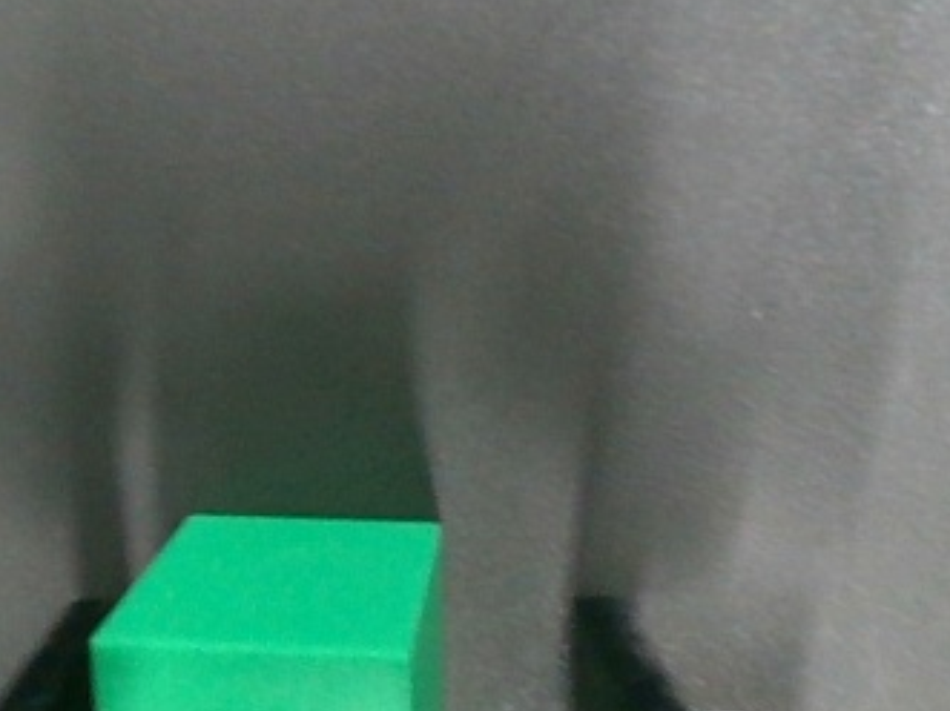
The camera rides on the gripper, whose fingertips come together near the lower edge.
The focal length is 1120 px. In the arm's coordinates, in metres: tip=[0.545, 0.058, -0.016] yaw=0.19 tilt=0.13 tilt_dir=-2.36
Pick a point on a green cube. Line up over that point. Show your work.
Green cube: at (268, 666)
Where the gripper would land: (349, 696)
Gap right in the picture ≈ -0.001 m
Gap up in the picture ≈ 0.029 m
Picture right, in the arm's axes = (cos(yaw), sin(yaw)) = (cos(0.19), sin(0.19)) = (0.982, 0.189)
Picture up, in the arm's axes = (-sin(yaw), cos(yaw)) = (-0.189, 0.982)
Move = gap right · picture right + gap up · picture up = -0.001 · (0.982, 0.189) + 0.029 · (-0.189, 0.982) = (-0.006, 0.028) m
Target = tip + move = (0.545, 0.058) + (-0.006, 0.028) = (0.539, 0.086) m
Distance to move = √((-0.006)² + 0.028²) = 0.029 m
Lined up to begin with (within 0.02 m)? 0.029 ≥ 0.02, so no
